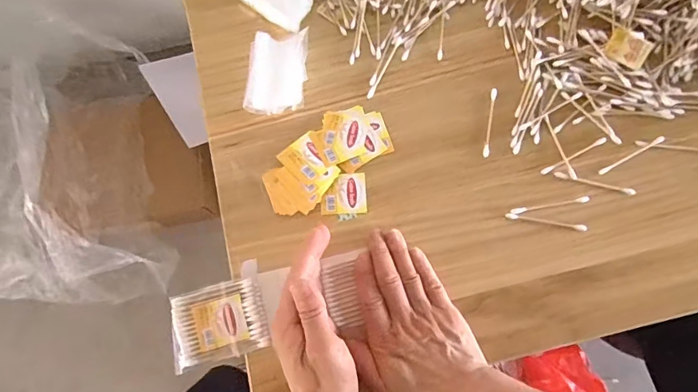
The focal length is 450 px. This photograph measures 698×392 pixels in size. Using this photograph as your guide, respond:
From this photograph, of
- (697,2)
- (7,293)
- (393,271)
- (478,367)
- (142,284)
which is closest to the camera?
(478,367)

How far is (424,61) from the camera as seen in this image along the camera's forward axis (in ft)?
1.591

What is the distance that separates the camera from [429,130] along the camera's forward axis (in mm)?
463

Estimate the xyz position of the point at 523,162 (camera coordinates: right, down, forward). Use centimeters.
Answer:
(17.5, -3.3, 45.6)

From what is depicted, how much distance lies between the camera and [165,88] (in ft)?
3.404

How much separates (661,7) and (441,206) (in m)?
0.323

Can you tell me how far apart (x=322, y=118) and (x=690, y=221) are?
0.375 meters

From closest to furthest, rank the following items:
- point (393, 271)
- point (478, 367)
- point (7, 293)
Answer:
1. point (478, 367)
2. point (393, 271)
3. point (7, 293)

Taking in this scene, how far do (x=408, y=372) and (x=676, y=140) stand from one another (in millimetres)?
366

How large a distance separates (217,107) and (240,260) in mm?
164

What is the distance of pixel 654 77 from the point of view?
1.550 ft

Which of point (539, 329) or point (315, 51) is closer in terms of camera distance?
point (539, 329)

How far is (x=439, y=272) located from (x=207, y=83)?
312 mm

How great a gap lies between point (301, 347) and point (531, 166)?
0.938 ft

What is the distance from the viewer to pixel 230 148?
0.463m

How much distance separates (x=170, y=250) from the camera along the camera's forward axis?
108.4 cm

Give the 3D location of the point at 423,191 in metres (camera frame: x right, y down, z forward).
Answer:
(0.073, -0.004, 0.444)

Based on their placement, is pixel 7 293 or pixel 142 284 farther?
pixel 7 293

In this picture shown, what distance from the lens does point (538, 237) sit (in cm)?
43.6

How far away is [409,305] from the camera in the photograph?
0.396 metres

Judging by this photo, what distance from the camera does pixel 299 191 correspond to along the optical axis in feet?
1.448

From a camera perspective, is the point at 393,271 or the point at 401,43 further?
the point at 401,43

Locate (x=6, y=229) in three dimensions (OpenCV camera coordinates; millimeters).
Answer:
(-770, 74, 1023)
